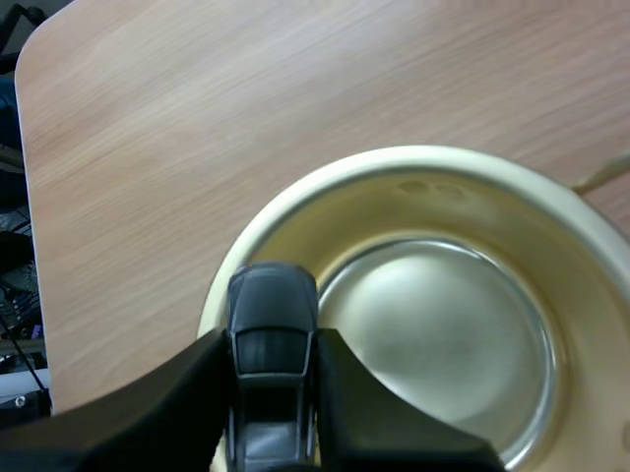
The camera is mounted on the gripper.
Need depth of the small dark grey toy car near 272,343 from the camera.
Options: 10 centimeters | 22 centimeters
-> 10 centimeters
Distance between pixel 140,180 and the small dark grey toy car near 272,343 please
Options: 13 centimeters | 8 centimeters | 34 centimeters | 21 centimeters
-> 21 centimeters
what's the real distance the pot near 433,324 to pixel 131,337
Options: 88 centimeters | 42 centimeters | 20 centimeters
-> 20 centimeters
Guess how far the pot near 433,324 is from the lens.
Options: 10 centimeters | 18 centimeters | 3 centimeters | 6 centimeters
-> 18 centimeters
hey which is further back, pixel 310,137 or pixel 131,337
Options: pixel 131,337 | pixel 310,137
-> pixel 131,337
What's the camera's distance to pixel 567,248?
Options: 12 centimeters | 23 centimeters | 43 centimeters
-> 12 centimeters
I want to know how far pixel 393,324 is from the camera.
Options: 77 centimeters | 155 centimeters | 38 centimeters | 19 centimeters
-> 19 centimeters
